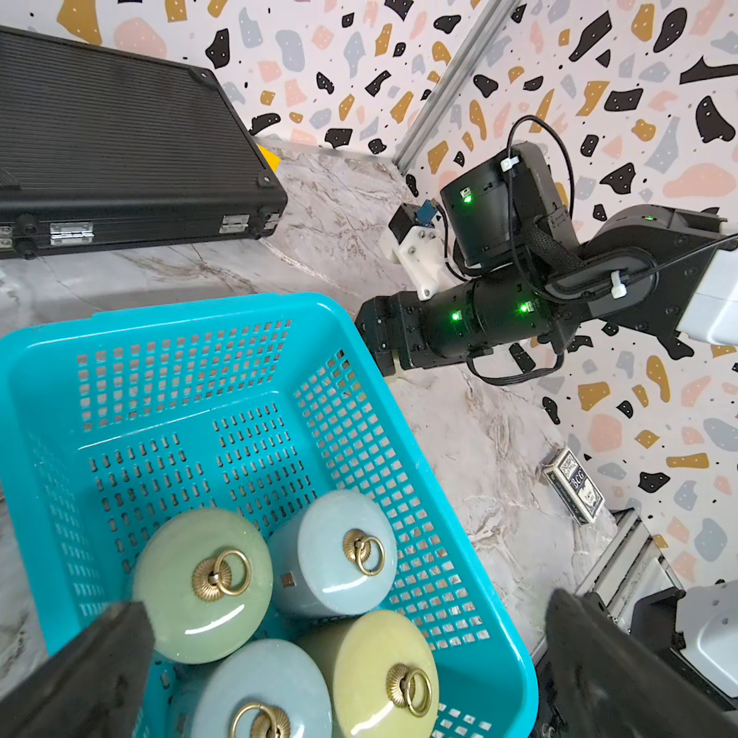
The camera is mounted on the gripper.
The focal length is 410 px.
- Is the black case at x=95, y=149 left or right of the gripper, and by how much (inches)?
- left by 8.9 inches
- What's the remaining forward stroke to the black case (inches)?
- approx. 14.0 inches
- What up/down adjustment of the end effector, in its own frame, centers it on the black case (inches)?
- up by 3.7 inches
